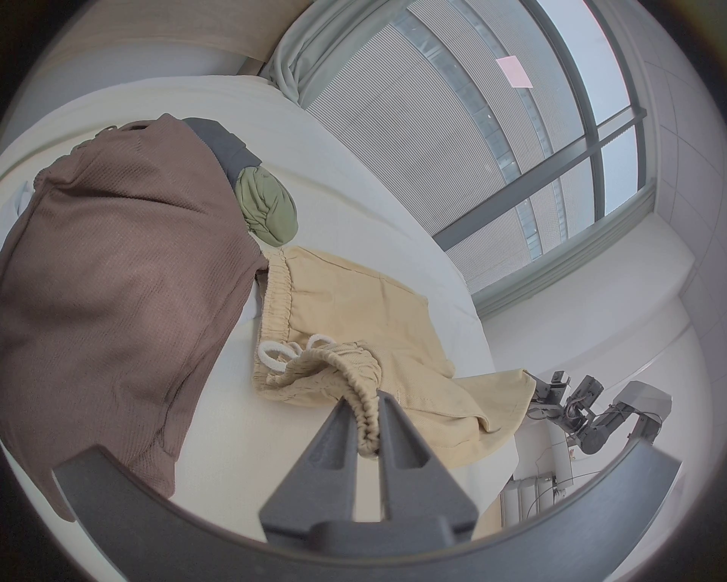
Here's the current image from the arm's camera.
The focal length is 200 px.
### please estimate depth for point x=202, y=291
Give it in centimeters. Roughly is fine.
14 centimeters, roughly.

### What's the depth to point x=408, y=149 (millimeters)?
I'd say 1013 millimeters.

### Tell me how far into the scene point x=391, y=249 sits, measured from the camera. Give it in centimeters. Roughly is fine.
Point x=391, y=249 sits about 58 centimeters away.

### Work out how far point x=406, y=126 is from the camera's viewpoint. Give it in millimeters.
The depth is 910 millimeters.

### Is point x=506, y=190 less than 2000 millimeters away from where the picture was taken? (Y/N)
Y

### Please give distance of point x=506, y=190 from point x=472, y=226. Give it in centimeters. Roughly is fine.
It's about 39 centimeters.

